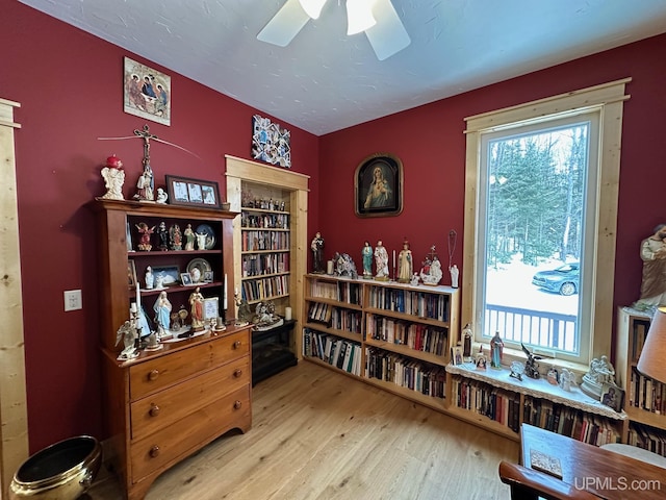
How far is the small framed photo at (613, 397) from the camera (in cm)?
156.2
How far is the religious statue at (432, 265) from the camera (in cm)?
239.6
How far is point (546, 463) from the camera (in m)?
1.034
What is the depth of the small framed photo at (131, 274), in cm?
170.0
